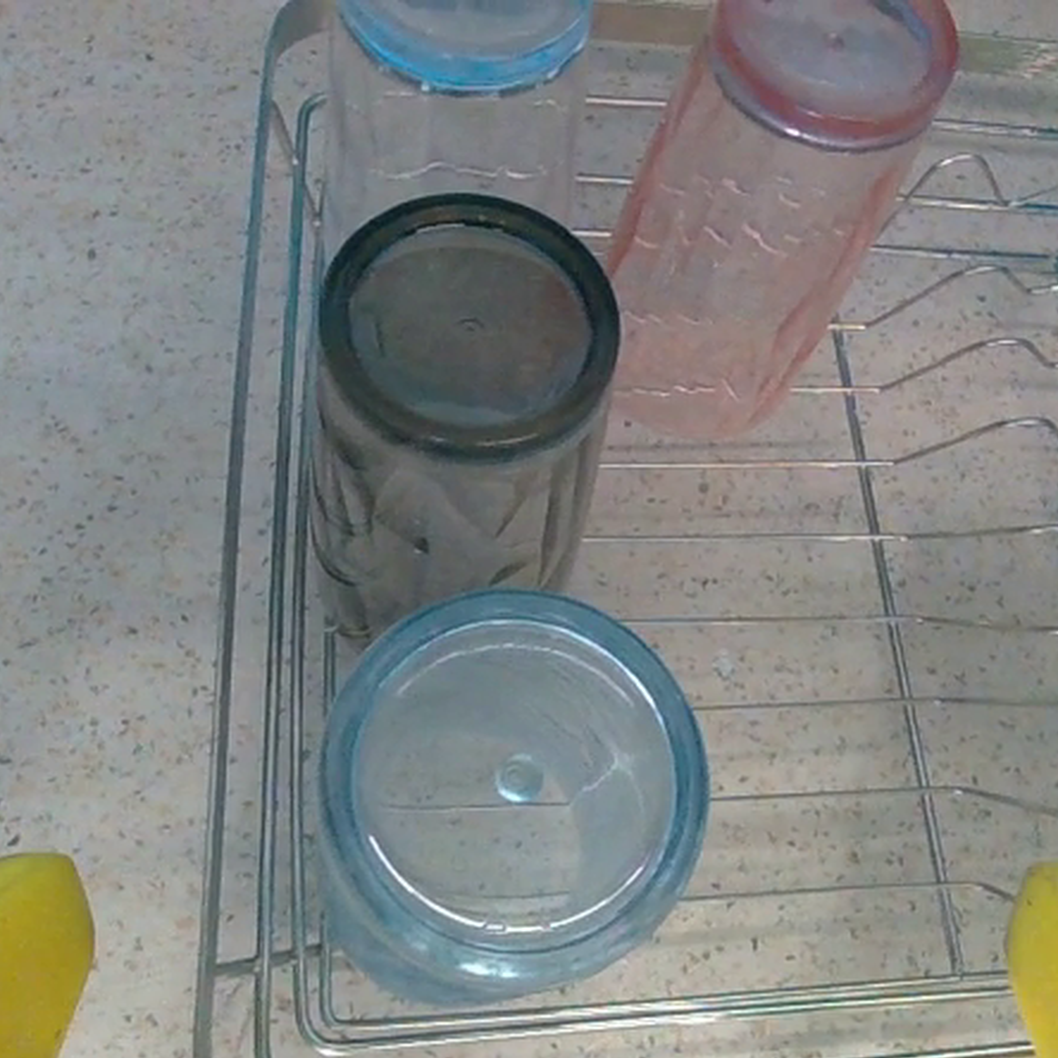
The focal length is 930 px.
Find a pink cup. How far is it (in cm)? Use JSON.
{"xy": [782, 215], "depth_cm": 23.7}
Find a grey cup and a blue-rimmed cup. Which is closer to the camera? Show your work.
Grey cup: pixel (468, 394), depth ~ 18.0 cm
Blue-rimmed cup: pixel (461, 48), depth ~ 20.8 cm
Comparison: 18.0 < 20.8
Closer to the camera: grey cup
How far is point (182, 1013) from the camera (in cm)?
27.7
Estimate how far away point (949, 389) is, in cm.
39.5
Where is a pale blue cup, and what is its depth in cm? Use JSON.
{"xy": [515, 785], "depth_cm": 15.3}
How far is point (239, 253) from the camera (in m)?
0.371
